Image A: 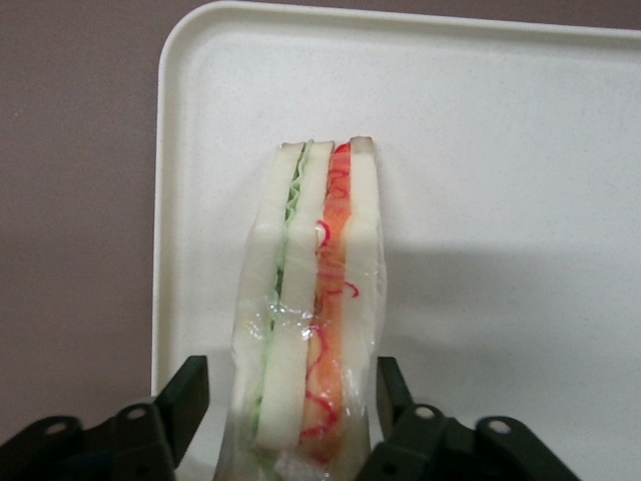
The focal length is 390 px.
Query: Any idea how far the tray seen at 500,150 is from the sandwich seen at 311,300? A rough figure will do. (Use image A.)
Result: ~13 cm
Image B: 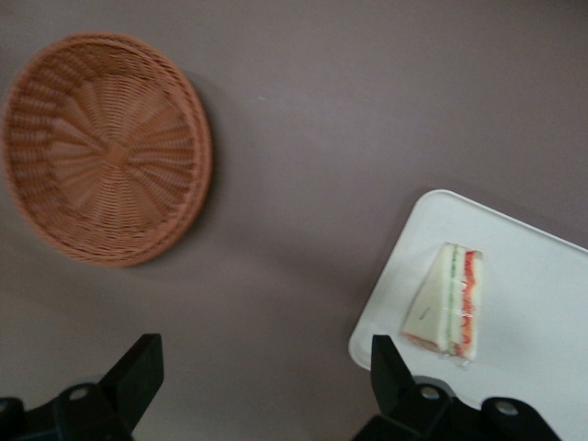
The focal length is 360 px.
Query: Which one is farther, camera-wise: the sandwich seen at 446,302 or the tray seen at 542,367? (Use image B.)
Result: The tray
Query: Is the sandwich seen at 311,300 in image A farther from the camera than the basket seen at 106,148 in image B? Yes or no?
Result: No
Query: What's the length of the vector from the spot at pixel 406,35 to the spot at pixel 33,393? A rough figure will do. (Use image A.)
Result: ~29 cm
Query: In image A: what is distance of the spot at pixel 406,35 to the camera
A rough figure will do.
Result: ~19 cm
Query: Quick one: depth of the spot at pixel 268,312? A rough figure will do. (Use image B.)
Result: ~51 cm
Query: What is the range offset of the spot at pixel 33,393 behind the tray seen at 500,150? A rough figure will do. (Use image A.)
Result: ~3 cm
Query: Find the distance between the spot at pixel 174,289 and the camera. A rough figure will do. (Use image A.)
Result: ~21 cm
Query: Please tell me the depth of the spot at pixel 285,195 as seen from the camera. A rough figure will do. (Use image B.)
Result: ~48 cm
